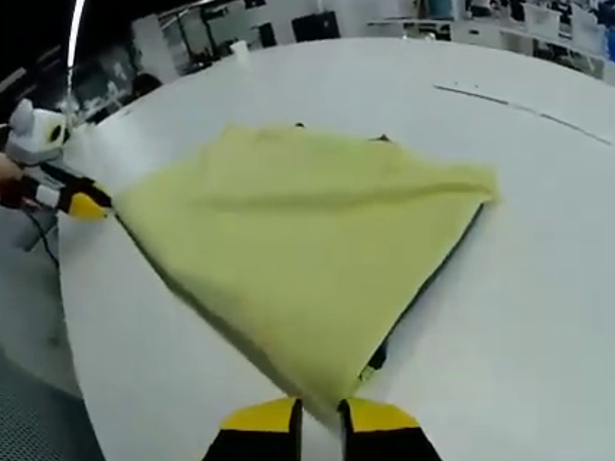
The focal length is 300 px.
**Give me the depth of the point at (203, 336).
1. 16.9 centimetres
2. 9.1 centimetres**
1

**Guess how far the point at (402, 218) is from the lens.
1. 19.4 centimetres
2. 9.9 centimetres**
1

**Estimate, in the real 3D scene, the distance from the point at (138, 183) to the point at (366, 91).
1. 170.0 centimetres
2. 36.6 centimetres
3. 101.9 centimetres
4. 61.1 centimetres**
2

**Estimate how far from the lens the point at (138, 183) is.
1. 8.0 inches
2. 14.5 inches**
2

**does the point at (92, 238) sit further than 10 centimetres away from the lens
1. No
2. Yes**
2

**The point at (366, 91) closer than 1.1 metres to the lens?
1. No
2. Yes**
2

